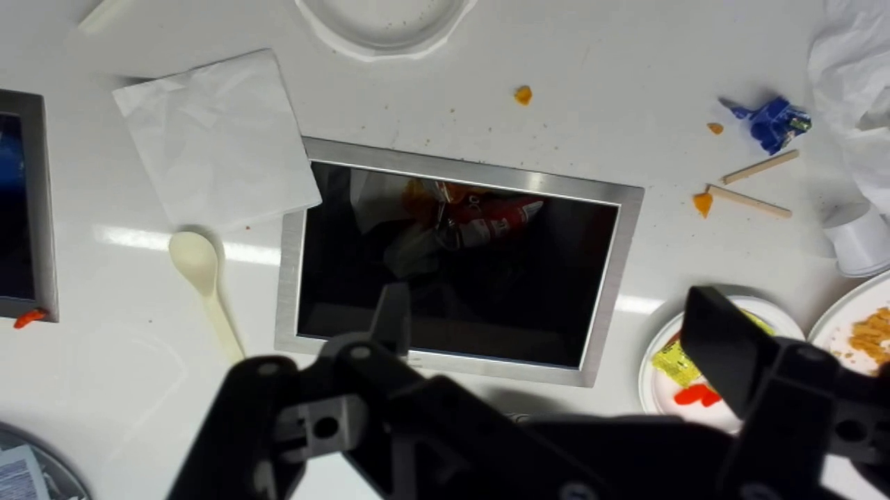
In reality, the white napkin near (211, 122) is 12 centimetres wide.
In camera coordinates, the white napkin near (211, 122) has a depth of 39 centimetres.
